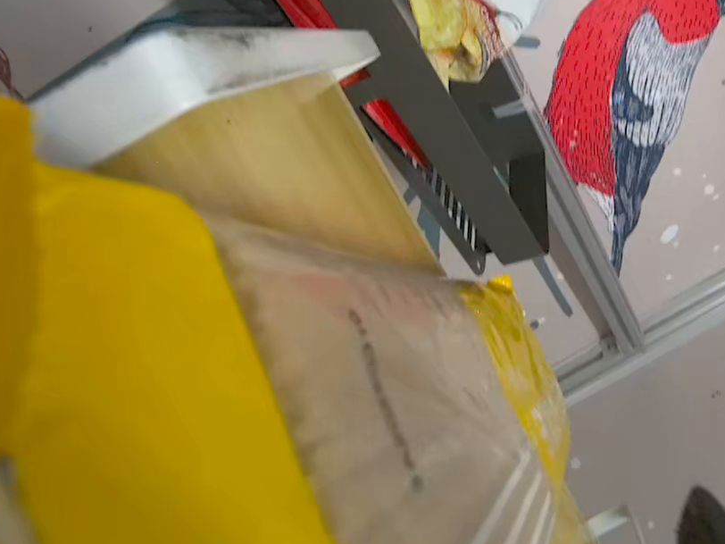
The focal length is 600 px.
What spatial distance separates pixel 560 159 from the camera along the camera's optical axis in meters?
0.56

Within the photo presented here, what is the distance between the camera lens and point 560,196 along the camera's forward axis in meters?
0.58

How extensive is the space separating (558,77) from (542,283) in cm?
27.4

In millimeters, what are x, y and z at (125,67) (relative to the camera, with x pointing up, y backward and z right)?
(30, -97, -35)

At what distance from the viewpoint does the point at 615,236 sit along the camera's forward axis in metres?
0.70

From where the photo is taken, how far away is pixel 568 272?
0.71m

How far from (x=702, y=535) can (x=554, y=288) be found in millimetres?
690

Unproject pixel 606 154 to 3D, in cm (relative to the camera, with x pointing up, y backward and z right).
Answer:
(11.8, -61.3, 26.8)

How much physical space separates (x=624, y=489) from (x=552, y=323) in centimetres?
20.5

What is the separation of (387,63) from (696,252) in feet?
1.94

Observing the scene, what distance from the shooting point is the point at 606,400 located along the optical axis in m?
0.81

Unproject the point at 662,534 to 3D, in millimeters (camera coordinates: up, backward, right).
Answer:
(-283, -693, 350)

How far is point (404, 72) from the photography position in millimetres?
334

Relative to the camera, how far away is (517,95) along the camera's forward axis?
1.570 ft

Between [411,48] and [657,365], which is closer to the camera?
[411,48]

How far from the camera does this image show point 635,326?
29.43 inches

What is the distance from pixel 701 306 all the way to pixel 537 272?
254 mm

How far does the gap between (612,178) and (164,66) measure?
0.62 meters

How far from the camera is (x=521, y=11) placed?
0.39 meters
